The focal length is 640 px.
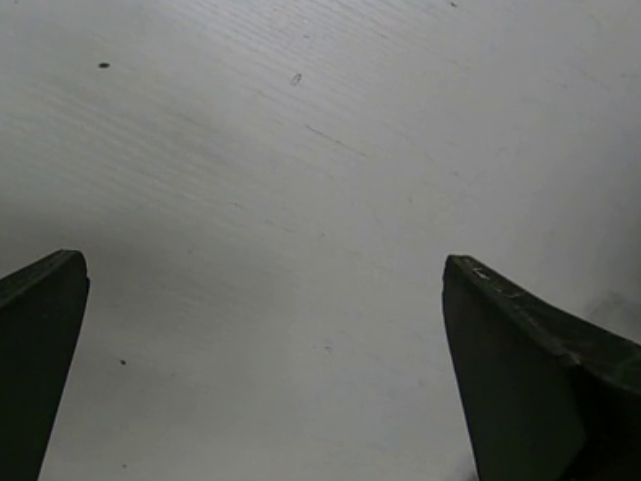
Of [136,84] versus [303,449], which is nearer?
[136,84]

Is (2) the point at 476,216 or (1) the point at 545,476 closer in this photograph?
(1) the point at 545,476

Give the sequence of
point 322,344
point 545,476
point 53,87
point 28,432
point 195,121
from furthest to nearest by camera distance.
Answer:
point 322,344 > point 195,121 > point 53,87 > point 28,432 > point 545,476

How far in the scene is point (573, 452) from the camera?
8.5 centimetres

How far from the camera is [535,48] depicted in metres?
0.29

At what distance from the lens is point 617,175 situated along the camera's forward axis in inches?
12.71

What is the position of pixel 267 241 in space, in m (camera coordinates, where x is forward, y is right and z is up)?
(0.275, -0.023, 0.000)

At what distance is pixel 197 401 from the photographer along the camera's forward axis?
0.945ft

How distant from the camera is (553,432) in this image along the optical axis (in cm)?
9.1

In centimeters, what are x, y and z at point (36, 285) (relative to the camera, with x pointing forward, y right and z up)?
(12.1, -5.4, -0.9)

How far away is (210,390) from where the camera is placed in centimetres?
28.8

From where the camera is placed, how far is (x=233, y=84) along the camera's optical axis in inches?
9.83

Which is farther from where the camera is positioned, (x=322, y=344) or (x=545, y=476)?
(x=322, y=344)

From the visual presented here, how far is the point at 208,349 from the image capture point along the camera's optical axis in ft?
0.93

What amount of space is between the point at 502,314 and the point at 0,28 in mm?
200

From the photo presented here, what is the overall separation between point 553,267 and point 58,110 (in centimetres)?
24.2

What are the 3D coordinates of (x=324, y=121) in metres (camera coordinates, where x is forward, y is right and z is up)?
(0.267, 0.002, 0.050)

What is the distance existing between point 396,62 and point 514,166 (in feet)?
0.26

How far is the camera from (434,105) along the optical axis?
280 mm

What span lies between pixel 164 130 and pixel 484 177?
0.15 meters

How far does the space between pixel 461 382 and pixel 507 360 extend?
31mm

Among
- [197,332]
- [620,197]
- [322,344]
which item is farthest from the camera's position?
[620,197]

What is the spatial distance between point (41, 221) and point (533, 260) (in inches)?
8.96
